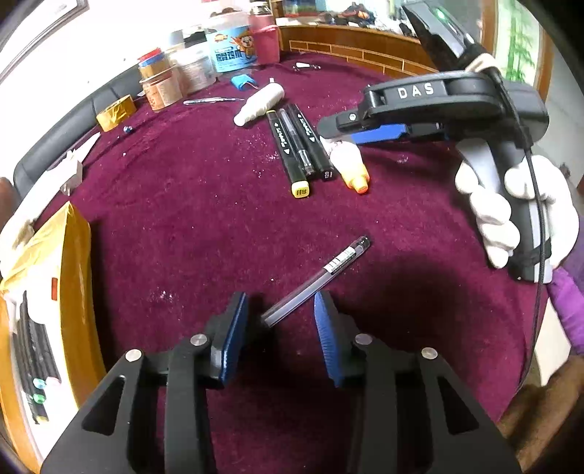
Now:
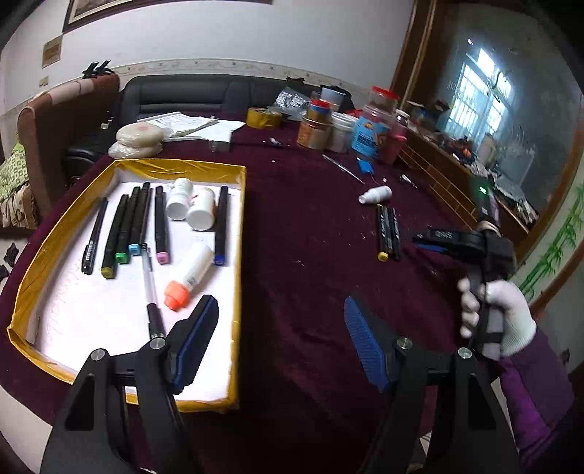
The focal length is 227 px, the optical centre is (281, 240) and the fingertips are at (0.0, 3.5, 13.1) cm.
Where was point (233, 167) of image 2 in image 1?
[61, 212]
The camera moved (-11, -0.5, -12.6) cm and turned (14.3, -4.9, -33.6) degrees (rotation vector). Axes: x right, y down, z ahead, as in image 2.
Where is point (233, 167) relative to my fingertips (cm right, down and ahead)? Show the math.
Match in image 1: (61, 212)
Lens distortion: too large to triangulate
Depth by eye ≈ 32.1 cm
Right of the camera ≈ -7.1 cm
Down from the camera ≈ -10.9 cm
From the fingertips = (right, down, depth) − fingertips = (-7.1, -10.9, 32.1) − (0.0, 3.5, 13.1) = (-7.1, -14.4, 19.0) cm
Between the fingers? no
